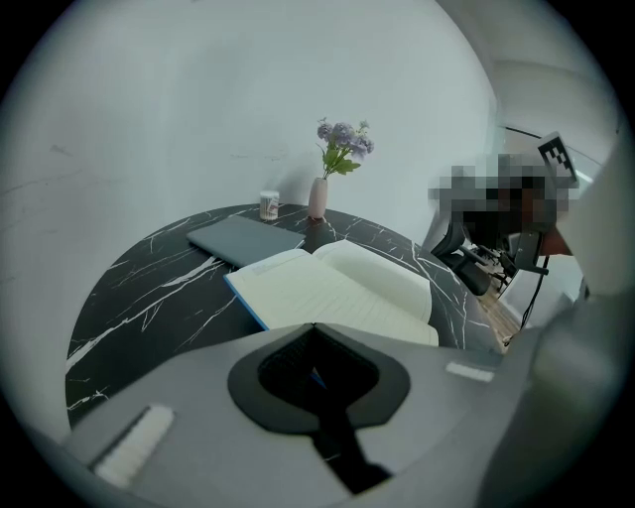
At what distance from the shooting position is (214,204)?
48.1 cm

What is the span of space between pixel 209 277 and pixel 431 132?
1162mm

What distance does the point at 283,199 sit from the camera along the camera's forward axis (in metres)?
0.578

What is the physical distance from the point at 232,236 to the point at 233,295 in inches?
5.67

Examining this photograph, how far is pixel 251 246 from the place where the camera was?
262mm

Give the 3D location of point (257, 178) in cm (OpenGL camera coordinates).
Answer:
(-20.9, 27.2, -49.7)

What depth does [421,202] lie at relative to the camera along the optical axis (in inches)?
33.49

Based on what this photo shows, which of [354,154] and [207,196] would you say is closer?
[354,154]

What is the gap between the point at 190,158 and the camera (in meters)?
0.366

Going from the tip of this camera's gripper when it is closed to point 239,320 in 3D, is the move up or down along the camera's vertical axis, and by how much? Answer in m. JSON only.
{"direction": "down", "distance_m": 0.027}

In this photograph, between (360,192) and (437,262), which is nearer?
(437,262)

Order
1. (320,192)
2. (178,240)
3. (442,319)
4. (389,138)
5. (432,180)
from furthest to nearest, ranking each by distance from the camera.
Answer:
(432,180)
(389,138)
(320,192)
(178,240)
(442,319)

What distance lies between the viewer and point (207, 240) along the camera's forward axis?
25.4cm

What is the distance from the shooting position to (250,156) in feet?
1.467

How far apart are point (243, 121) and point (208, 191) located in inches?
10.71

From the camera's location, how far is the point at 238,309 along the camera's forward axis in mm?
168

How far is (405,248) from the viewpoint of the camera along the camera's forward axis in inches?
15.62

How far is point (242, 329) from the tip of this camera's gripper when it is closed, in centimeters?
10.1

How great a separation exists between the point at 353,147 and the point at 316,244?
0.280 meters

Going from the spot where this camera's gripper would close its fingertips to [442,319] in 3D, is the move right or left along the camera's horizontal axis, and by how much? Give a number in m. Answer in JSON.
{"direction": "right", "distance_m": 0.200}

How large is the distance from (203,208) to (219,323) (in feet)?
1.649

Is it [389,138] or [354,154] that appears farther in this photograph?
[389,138]

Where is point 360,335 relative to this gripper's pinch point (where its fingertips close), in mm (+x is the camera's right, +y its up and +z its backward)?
(21, 2, 27)

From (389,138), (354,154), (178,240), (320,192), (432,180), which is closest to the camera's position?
(178,240)

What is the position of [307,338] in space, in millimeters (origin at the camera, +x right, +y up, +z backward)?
(-5, -58, -92)

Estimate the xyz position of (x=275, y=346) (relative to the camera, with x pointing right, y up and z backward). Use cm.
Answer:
(-2.0, -5.0, -6.9)

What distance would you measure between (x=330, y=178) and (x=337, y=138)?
23.4 cm
